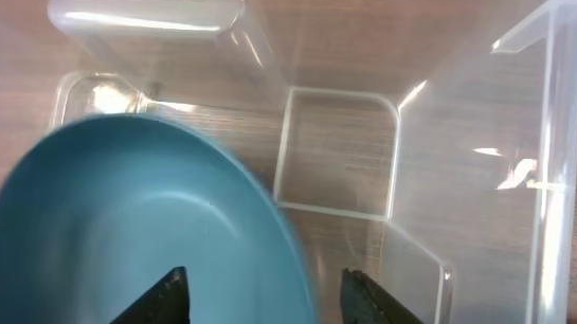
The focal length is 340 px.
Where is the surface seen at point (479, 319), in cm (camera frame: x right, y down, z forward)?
(10.9, 9.0, 20.1)

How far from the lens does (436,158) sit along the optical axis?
21.4 centimetres

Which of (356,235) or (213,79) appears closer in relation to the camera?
(356,235)

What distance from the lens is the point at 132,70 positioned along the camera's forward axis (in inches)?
9.70

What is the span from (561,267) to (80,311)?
0.272 metres

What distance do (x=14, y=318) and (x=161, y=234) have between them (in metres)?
0.083

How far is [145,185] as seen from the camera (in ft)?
0.610

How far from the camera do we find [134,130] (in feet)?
0.529

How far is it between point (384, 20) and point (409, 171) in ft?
0.328

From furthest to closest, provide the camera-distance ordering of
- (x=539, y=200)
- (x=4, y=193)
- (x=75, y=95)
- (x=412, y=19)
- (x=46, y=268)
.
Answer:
(x=75, y=95) → (x=412, y=19) → (x=539, y=200) → (x=46, y=268) → (x=4, y=193)

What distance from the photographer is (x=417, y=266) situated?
208mm

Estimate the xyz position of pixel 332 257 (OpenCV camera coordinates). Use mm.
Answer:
(27, 59, 213)

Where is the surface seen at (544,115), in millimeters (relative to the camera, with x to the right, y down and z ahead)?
(152, -28, 209)

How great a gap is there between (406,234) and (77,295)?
0.636 feet

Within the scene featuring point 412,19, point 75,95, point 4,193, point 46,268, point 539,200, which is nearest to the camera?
point 4,193

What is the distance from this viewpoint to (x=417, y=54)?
8.74 inches

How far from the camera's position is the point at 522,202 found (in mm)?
205

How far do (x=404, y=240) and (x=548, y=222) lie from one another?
0.266 feet

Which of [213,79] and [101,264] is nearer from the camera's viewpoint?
[101,264]

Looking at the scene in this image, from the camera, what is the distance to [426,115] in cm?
21.7

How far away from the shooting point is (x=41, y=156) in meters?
0.159

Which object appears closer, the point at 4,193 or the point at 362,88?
the point at 4,193
